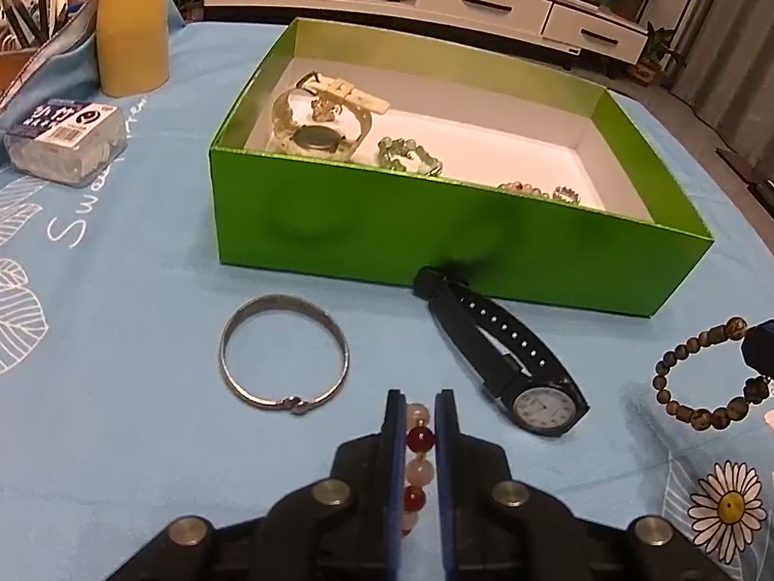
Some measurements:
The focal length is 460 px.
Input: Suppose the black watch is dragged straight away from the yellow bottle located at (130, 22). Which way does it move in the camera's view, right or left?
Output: right
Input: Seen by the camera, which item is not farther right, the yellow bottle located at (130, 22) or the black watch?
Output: the yellow bottle
